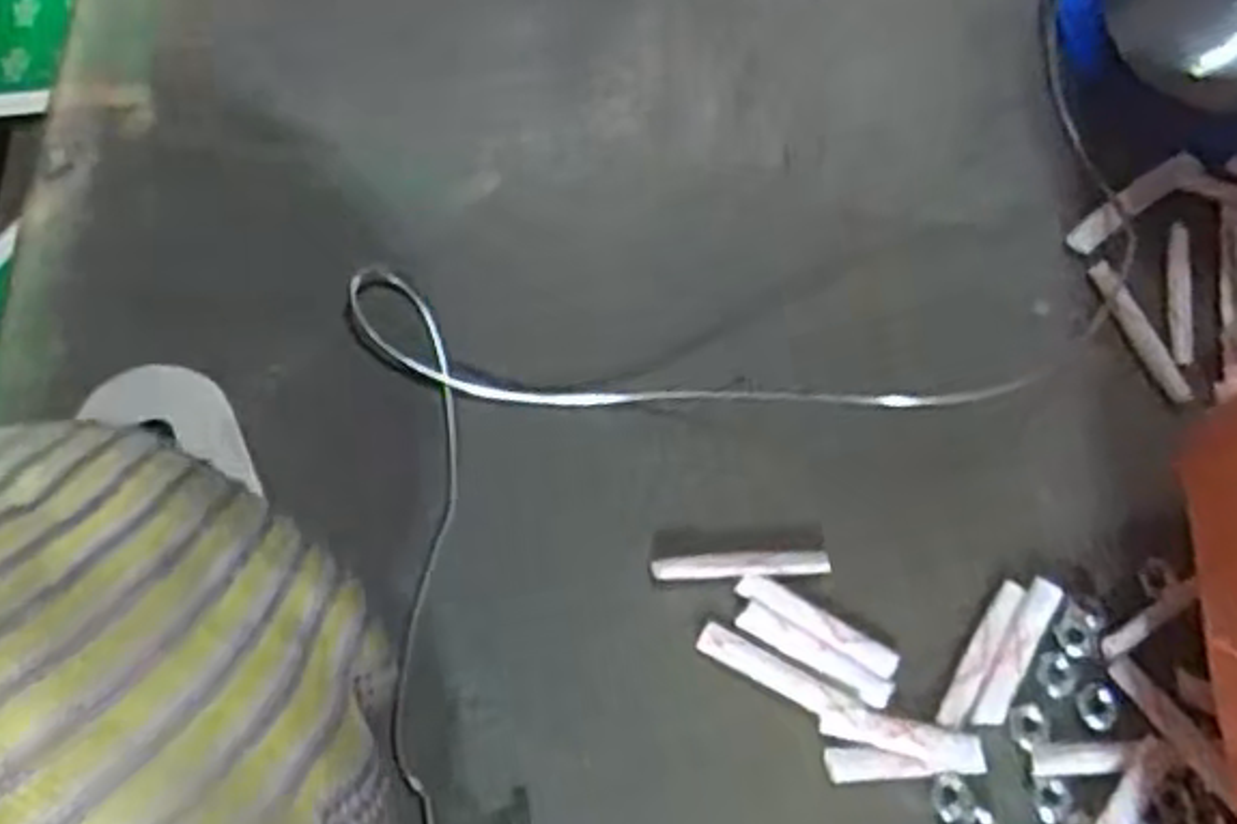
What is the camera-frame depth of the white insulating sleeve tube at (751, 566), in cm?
22.0
